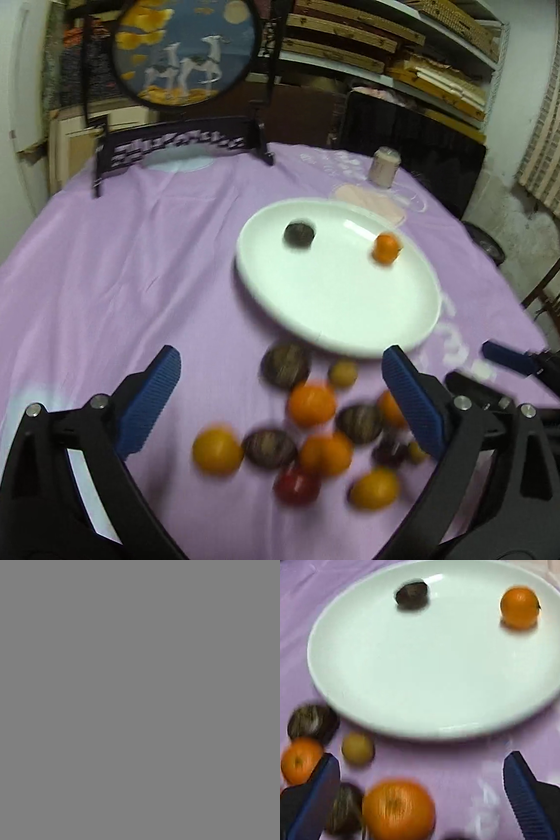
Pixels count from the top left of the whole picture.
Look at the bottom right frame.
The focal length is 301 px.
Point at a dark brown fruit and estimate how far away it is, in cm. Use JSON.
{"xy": [412, 595], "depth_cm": 31.7}
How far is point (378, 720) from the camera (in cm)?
20.3
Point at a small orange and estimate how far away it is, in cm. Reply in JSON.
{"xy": [519, 608], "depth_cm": 27.0}
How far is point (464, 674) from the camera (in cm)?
25.9
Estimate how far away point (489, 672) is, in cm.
25.7
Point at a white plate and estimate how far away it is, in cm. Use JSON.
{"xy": [379, 665], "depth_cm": 28.1}
